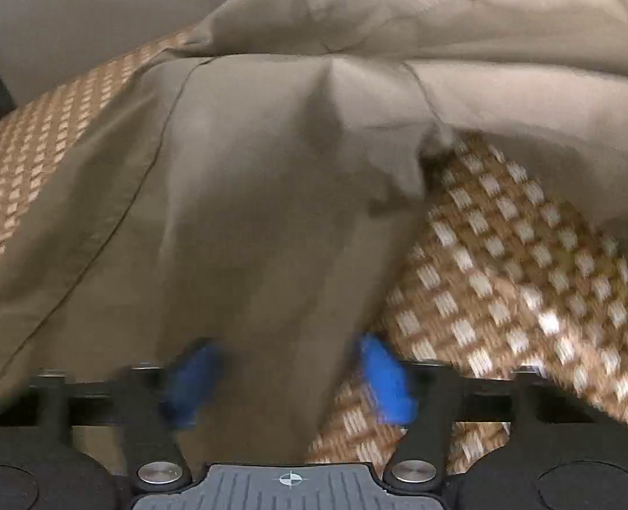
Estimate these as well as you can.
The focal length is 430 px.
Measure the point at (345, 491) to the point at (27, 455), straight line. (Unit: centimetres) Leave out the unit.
5.2

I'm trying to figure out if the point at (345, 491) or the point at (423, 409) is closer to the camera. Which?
point at (345, 491)

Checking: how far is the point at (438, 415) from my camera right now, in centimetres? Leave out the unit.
7.7

